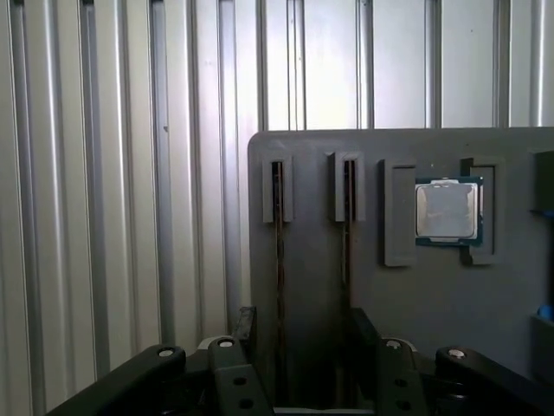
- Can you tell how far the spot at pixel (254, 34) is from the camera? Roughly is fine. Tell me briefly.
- 0.19 meters or so.
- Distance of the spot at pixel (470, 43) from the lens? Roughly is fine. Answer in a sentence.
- I'd estimate 0.19 meters.
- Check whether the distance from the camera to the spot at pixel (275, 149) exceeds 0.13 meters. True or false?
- true
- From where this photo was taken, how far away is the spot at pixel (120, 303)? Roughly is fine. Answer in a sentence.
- The camera is 0.20 meters from the spot at pixel (120, 303).
